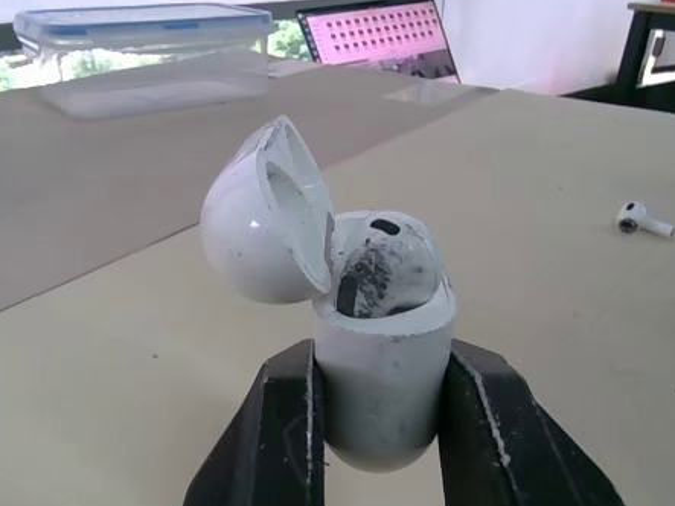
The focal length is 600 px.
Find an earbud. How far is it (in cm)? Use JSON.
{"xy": [392, 272], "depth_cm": 8.6}
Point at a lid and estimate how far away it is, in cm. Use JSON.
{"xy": [265, 215], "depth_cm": 7.0}
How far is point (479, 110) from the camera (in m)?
0.526
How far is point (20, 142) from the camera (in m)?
0.412
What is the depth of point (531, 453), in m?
0.068
